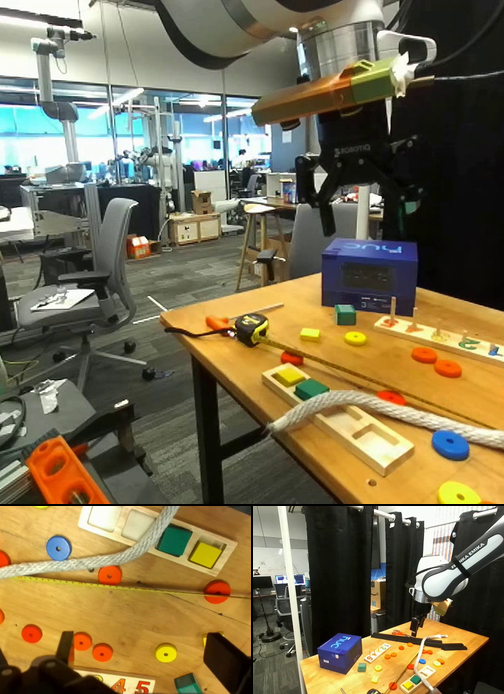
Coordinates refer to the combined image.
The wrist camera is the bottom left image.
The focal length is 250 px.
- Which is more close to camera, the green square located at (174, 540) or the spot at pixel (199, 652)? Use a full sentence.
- Comparing the green square located at (174, 540) and the spot at pixel (199, 652), the smaller distance from the camera belongs to the green square located at (174, 540).
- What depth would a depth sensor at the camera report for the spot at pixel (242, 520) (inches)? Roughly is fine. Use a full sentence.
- Along the camera's viewing axis, the spot at pixel (242, 520) is 14 inches out.
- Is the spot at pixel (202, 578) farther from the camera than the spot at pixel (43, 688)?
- Yes
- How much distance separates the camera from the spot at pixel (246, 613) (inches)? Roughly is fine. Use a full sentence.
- The camera sees the spot at pixel (246, 613) at a depth of 17 inches.
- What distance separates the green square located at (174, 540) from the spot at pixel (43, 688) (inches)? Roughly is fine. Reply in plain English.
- Straight-line distance, the green square located at (174, 540) to the spot at pixel (43, 688): 11 inches.
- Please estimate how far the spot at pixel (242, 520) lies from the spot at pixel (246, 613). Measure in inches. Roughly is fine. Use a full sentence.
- distance from the spot at pixel (242, 520) to the spot at pixel (246, 613) is roughly 6 inches
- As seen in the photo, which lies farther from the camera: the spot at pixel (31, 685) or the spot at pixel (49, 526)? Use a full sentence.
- Between the spot at pixel (31, 685) and the spot at pixel (49, 526), the object deeper in the scene is the spot at pixel (49, 526).
